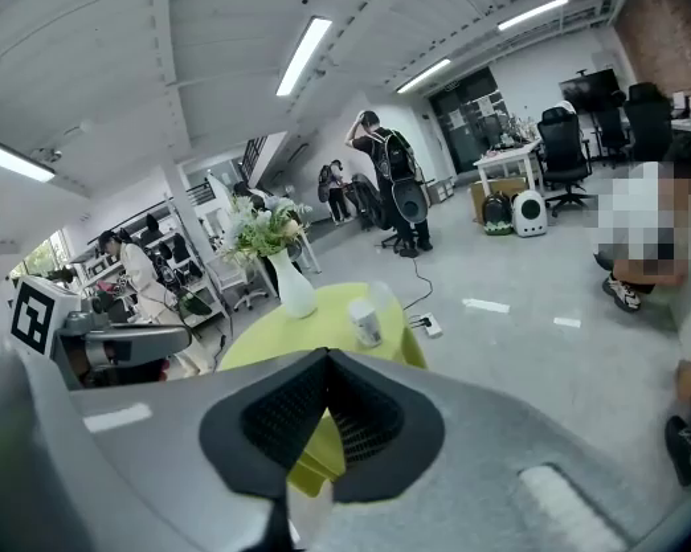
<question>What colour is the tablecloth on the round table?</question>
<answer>The tablecloth is yellow-green.</answer>
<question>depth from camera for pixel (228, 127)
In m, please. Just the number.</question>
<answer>2.6</answer>
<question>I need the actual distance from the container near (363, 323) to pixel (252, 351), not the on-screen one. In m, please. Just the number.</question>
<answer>0.3</answer>
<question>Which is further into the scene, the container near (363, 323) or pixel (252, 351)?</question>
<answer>pixel (252, 351)</answer>
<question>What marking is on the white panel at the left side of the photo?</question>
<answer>A black-and-white square marker pattern</answer>
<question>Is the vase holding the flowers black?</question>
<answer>No, the vase holding the flowers is white.</answer>
